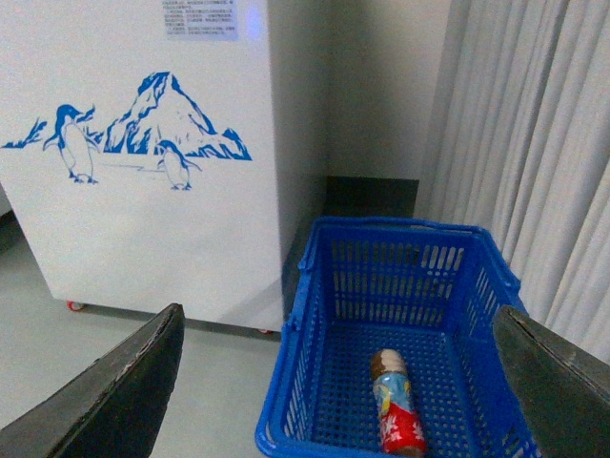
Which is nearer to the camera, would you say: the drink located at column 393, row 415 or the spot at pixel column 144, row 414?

the spot at pixel column 144, row 414

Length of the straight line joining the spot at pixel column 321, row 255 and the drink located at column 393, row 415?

28.5 centimetres

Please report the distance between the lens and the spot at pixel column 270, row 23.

45.5 centimetres

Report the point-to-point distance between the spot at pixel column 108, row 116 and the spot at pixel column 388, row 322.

61.7 centimetres

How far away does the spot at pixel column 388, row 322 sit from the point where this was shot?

77.5 centimetres

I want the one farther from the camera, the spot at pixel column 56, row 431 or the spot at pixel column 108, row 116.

the spot at pixel column 108, row 116

